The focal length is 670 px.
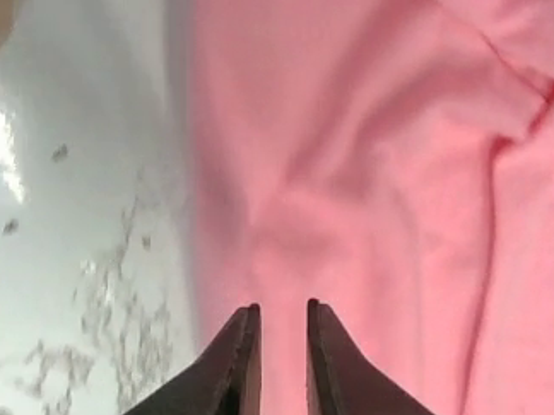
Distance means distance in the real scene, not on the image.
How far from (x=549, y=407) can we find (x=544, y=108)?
4.81 inches

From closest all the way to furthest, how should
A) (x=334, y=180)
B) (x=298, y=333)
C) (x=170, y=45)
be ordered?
(x=170, y=45) → (x=334, y=180) → (x=298, y=333)

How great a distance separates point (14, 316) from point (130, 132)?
0.060 meters

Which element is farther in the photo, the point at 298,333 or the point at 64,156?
the point at 298,333

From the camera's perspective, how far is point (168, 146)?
16.5 cm

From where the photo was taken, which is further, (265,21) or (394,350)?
(394,350)

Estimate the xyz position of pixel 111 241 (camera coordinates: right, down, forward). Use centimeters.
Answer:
(-4.2, 0.9, 17.3)

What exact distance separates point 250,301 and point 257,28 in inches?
3.01

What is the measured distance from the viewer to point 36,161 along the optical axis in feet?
0.520

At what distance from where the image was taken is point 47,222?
16.6 centimetres

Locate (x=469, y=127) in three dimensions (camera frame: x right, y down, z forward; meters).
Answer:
(0.051, -0.021, 0.179)

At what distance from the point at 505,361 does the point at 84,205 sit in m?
0.149

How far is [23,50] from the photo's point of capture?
14.6cm

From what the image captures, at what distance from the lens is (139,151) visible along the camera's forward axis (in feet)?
0.536

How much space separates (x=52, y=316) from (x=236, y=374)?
0.094m

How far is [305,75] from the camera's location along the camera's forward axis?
0.164 metres

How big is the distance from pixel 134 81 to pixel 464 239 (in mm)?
104

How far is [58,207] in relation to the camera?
165mm

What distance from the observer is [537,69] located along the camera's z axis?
6.97 inches

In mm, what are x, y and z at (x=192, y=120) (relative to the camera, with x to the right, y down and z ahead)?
(-20, -21, 163)

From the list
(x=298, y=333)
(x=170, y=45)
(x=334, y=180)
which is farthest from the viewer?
(x=298, y=333)

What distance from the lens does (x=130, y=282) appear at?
180 millimetres

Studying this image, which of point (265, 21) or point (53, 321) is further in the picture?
point (53, 321)
